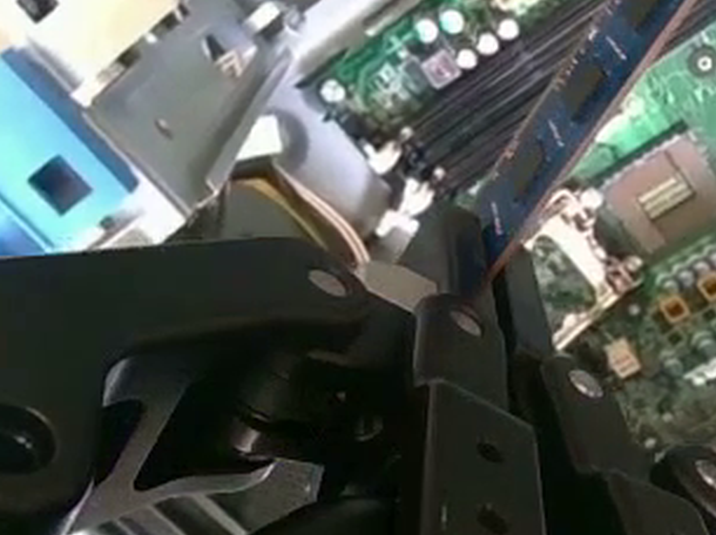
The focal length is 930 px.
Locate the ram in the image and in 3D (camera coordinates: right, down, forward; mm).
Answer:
(639,24), at (43, -37, 139)

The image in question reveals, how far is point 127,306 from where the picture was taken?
90 mm

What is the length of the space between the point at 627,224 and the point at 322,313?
0.283 metres

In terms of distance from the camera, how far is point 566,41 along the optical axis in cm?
33.0

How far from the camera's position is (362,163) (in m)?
0.374

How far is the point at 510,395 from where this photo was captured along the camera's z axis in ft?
0.381

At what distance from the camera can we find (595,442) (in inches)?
4.23

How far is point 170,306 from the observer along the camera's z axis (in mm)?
93

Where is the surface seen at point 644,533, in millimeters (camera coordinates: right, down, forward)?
(27, 26, 86)

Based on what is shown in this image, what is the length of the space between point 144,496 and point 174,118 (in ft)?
0.535

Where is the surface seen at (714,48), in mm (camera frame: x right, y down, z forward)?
(131, -81, 333)

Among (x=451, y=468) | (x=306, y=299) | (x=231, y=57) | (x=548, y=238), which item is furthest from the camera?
(x=548, y=238)

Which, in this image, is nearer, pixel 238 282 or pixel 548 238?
pixel 238 282

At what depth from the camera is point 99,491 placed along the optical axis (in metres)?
0.093

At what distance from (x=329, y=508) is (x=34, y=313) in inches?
1.24

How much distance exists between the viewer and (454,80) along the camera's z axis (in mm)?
341

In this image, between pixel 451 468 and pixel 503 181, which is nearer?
pixel 451 468

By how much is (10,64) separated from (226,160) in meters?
0.059
